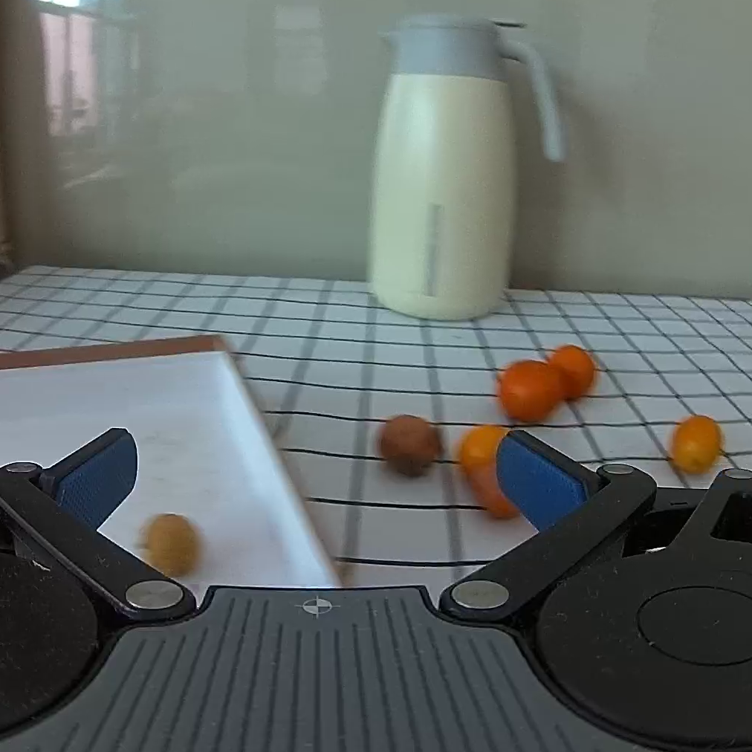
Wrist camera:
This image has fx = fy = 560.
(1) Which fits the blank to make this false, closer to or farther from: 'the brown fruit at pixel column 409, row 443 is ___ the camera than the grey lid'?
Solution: farther from
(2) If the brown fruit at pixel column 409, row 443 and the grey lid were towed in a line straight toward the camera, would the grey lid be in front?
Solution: no
